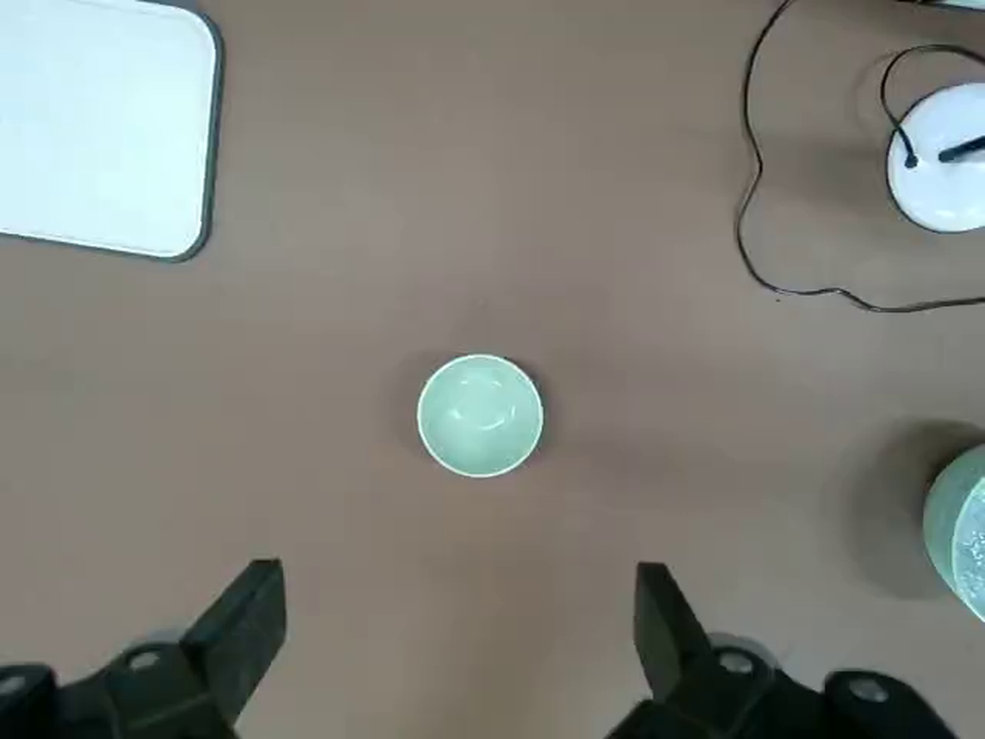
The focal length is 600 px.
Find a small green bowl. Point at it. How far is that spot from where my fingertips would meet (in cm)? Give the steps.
Where the fingertips would meet: pixel (463, 571), depth ≈ 15.6 cm
Small green bowl: pixel (480, 408), depth ≈ 62.3 cm
Forward = object depth - fingertip depth = 62.3 - 15.6 = 46.7 cm
Right of the fingertips ≈ -0.6 cm
Down from the fingertips ≈ -1.9 cm
Distance = sqrt(forward^2 + right^2 + down^2) = sqrt(46.7^2 + (-0.6)^2 + (-1.9)^2) = 46.7 cm
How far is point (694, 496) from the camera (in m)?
0.64
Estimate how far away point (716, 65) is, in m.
0.58
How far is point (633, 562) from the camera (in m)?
0.65
